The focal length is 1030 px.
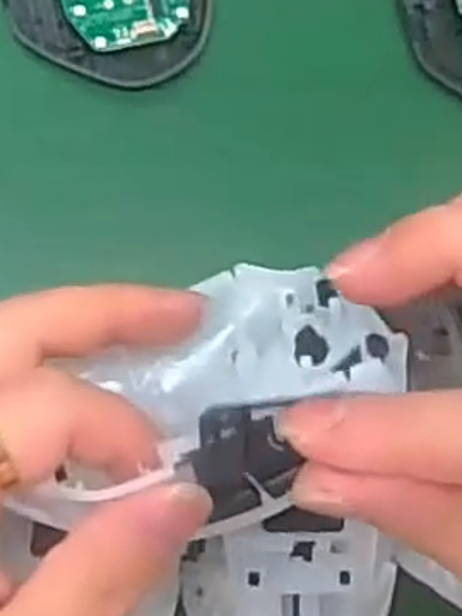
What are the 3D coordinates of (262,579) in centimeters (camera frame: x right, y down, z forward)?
(1.0, 8.4, 31.7)

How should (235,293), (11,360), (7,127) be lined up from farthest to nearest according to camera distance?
(7,127) → (235,293) → (11,360)

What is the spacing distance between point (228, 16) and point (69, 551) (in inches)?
8.75

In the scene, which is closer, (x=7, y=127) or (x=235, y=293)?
(x=235, y=293)

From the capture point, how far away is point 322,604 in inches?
12.71

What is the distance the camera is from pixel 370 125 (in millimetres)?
386

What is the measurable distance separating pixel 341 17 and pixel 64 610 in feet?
0.82

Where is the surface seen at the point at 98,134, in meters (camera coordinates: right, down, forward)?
(-0.048, -0.062, 0.371)

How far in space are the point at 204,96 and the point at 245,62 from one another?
2.0 centimetres

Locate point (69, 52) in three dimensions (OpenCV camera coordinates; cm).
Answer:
(-5.7, -9.0, 36.5)

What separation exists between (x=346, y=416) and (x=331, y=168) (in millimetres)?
180

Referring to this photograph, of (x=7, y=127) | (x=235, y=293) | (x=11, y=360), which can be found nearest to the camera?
(x=11, y=360)

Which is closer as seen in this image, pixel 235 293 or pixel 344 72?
pixel 235 293

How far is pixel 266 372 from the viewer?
29.7cm

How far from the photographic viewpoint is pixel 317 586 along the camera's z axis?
1.050ft

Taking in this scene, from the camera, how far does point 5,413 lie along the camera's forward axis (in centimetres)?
22.7

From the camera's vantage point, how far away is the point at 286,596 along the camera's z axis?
31.9 cm

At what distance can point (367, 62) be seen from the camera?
0.39m

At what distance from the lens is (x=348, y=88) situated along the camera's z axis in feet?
1.26

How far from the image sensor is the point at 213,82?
0.38 meters

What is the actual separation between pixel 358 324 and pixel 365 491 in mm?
73
